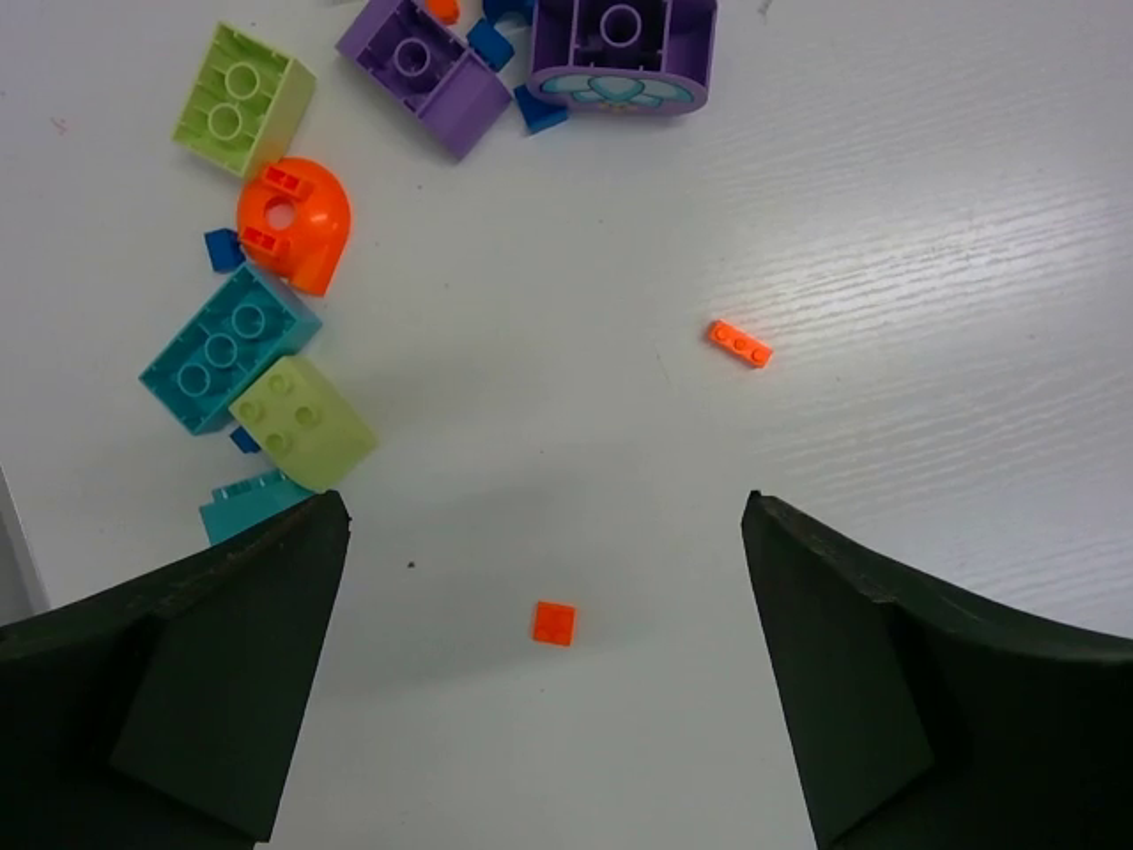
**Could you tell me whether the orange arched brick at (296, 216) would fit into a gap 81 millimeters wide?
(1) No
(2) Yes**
2

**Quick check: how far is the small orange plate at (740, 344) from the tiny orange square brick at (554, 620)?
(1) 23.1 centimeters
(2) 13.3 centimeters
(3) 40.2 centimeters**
2

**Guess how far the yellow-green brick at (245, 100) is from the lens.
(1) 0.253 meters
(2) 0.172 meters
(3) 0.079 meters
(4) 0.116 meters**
1

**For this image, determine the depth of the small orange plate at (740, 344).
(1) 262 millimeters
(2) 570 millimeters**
1

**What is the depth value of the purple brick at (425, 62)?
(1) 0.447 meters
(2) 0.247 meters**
2

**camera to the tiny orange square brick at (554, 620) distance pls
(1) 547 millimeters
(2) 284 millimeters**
2

